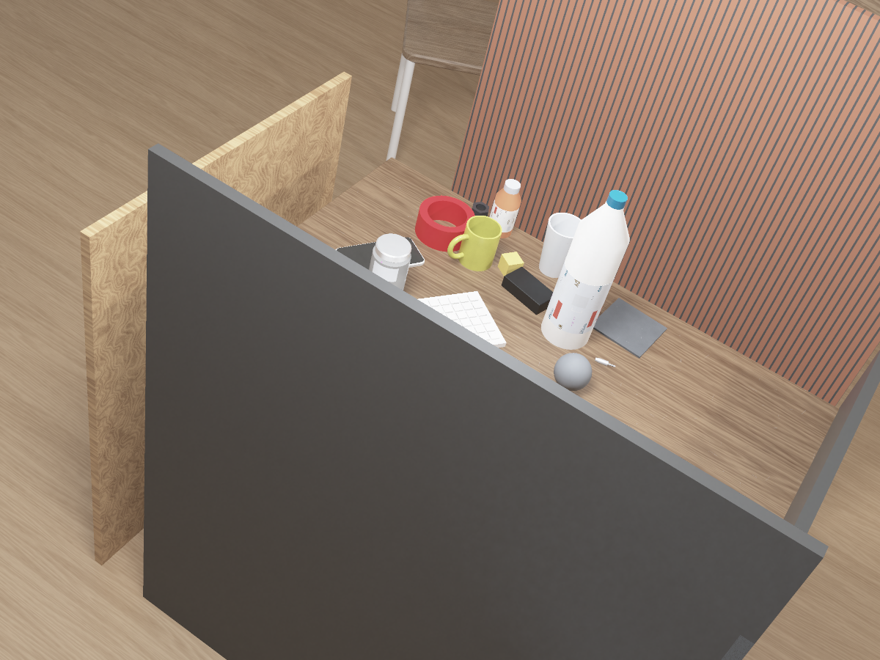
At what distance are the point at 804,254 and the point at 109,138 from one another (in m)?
2.160

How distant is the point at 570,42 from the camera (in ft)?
7.405

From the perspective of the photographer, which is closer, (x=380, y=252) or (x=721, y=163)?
(x=380, y=252)

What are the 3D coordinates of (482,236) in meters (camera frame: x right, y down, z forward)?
(0.080, -0.175, 2.033)

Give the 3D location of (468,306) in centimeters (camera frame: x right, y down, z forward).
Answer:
(5.1, -4.1, 191.4)

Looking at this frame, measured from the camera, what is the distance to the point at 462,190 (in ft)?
8.628

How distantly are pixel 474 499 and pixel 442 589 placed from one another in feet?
0.778

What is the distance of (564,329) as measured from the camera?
188.2 centimetres

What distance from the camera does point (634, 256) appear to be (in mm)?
2455

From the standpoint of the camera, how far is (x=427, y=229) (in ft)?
6.598

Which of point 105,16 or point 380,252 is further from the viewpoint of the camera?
point 105,16

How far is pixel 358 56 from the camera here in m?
3.991

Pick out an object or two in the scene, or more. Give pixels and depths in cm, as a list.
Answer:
- mug (477, 243): 196.7 cm
- jar (391, 259): 182.0 cm

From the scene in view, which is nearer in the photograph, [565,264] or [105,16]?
[565,264]

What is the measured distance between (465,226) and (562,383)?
0.383 m

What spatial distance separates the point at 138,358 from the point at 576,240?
0.846 m

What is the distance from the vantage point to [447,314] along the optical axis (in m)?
1.890

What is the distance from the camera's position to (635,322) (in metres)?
1.993
